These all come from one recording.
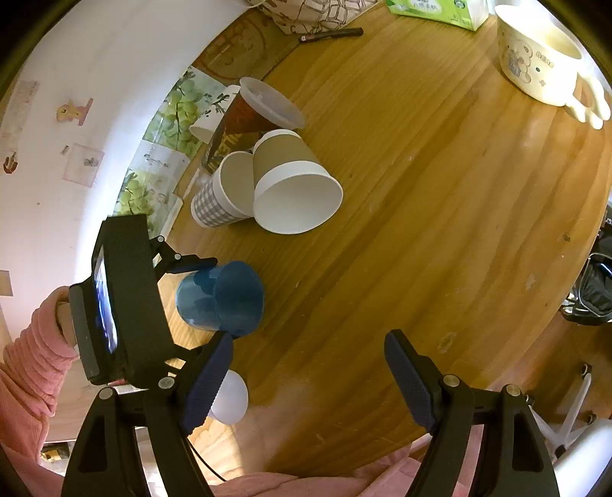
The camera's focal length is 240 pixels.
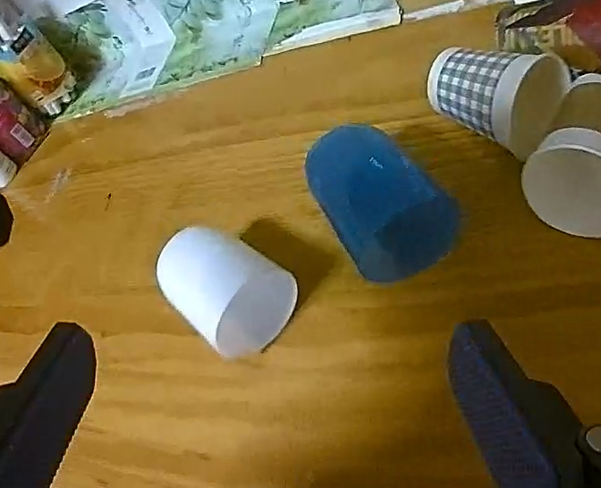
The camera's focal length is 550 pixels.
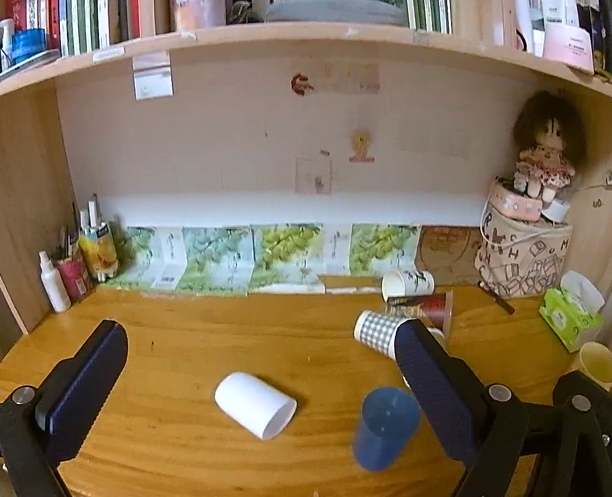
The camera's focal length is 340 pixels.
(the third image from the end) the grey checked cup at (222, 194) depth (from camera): 0.196 metres
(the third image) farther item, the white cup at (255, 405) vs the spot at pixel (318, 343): the spot at pixel (318, 343)
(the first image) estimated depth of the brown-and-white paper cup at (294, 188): 0.166 metres
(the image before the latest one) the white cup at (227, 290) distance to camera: 0.332 metres
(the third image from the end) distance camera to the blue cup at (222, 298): 0.197 metres
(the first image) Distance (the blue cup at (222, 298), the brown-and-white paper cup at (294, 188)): 0.112 metres
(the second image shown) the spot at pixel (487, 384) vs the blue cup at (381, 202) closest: the spot at pixel (487, 384)
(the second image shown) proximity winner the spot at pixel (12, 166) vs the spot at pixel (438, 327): the spot at pixel (438, 327)
